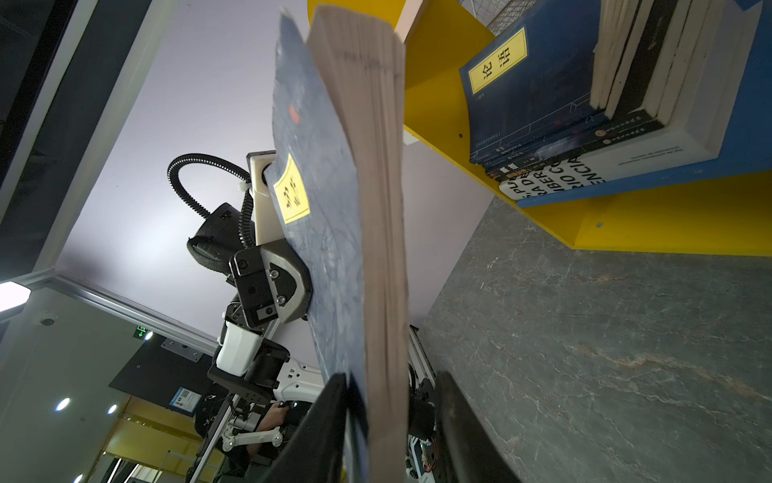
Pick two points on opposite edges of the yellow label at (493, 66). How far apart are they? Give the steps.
Physical span ≈ 8.5 cm
Opposite edges: (471, 84), (526, 41)
Span in the image = √((526 - 471)² + (84 - 41)²) = 70 px
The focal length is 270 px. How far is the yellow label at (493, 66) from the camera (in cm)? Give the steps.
Depth = focal length · physical span / span in the image = 270 · 8.5 / 70 = 32.8 cm
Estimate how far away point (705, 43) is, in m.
0.22
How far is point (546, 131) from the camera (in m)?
0.28
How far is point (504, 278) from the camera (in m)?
0.58
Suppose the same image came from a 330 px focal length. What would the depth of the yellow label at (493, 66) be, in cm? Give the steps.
Depth = focal length · physical span / span in the image = 330 · 8.5 / 70 = 40.1 cm
